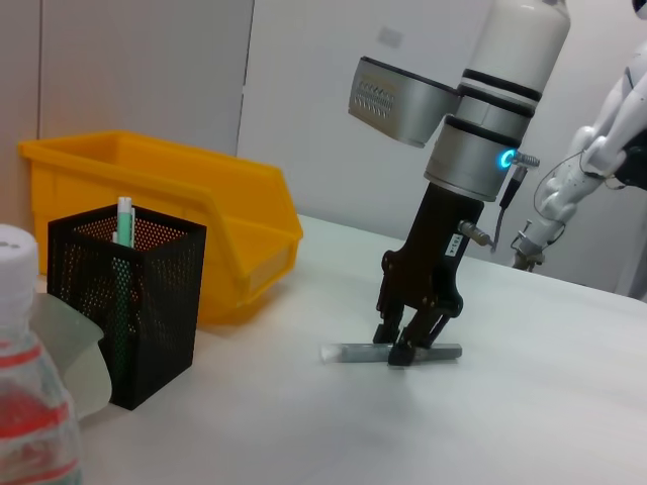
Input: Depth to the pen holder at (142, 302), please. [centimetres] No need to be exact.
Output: 37cm
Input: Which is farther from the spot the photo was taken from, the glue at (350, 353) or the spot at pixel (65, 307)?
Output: The glue at (350, 353)
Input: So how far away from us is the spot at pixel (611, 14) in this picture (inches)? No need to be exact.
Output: 89in
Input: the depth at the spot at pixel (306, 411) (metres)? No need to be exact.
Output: 0.43m
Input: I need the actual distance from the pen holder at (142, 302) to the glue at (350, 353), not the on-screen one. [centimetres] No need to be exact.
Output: 19cm
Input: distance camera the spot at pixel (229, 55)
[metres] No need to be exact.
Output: 0.84m
